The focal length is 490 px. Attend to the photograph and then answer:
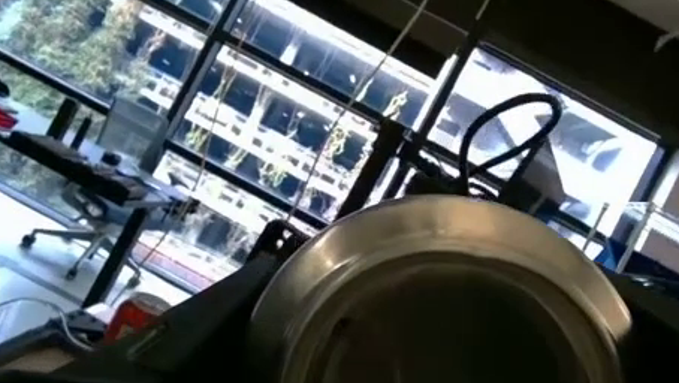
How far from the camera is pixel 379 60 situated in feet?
11.177

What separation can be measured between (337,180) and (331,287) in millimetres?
3344

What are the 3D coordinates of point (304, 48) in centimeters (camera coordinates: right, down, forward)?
(-24.1, -100.4, 341.9)

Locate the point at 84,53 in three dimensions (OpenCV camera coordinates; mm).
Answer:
(-1720, -937, 3369)

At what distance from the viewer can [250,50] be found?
342.3 centimetres

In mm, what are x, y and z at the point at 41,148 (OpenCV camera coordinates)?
(-1099, -158, 1851)

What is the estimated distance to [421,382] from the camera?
0.077 metres

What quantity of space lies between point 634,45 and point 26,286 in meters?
3.938

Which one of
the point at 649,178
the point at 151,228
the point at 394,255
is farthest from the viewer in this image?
the point at 649,178

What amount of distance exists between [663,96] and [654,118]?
0.169m

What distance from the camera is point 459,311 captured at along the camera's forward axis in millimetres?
76

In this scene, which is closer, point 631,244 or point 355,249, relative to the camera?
point 355,249

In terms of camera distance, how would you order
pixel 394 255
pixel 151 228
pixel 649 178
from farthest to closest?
pixel 649 178 → pixel 151 228 → pixel 394 255

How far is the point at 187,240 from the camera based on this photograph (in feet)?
11.264

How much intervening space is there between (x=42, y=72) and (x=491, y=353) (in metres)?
3.952

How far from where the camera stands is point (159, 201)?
208.8 cm

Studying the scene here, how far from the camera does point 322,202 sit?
3.420 metres

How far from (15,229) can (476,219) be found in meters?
3.595

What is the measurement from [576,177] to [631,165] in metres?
0.379

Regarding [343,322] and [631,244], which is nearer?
[343,322]

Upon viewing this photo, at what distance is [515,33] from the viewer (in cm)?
320.7

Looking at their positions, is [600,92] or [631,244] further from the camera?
[600,92]

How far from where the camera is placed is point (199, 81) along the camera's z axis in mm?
3418
